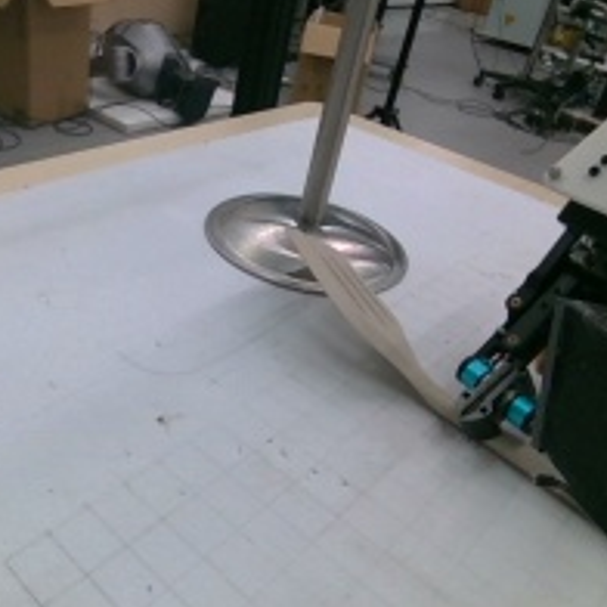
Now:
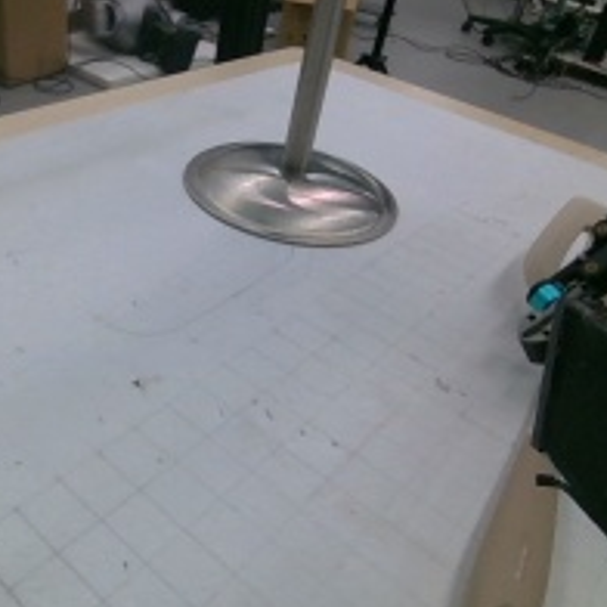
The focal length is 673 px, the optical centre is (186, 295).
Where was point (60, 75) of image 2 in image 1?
[80, 118]
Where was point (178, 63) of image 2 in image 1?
[194, 109]
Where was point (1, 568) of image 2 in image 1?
[35, 586]
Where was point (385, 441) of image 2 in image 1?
[392, 482]
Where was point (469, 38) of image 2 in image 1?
[480, 92]
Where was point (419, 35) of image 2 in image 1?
[431, 88]
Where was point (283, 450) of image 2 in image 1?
[296, 487]
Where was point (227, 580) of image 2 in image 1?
[243, 606]
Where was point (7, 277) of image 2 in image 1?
[39, 316]
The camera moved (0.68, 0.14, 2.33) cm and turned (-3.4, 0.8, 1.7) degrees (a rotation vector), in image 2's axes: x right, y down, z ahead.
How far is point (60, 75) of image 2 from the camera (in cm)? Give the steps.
In image 1: (80, 118)
Lens distortion: small
With the camera's turn undone = (80, 118) rotated by (3.4, -0.8, -1.7) degrees = (62, 78)
Shift in y = 78 - 75 = 3 px, too small to triangulate
Estimated depth ≈ 228.8 cm
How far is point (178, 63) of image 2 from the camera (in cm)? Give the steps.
In image 1: (194, 109)
Lens distortion: small
With the camera's turn undone = (194, 109) rotated by (3.4, -0.8, -1.7) degrees = (178, 65)
Shift in y = 65 - 63 = 2 px, too small to triangulate
Estimated depth ≈ 238.4 cm
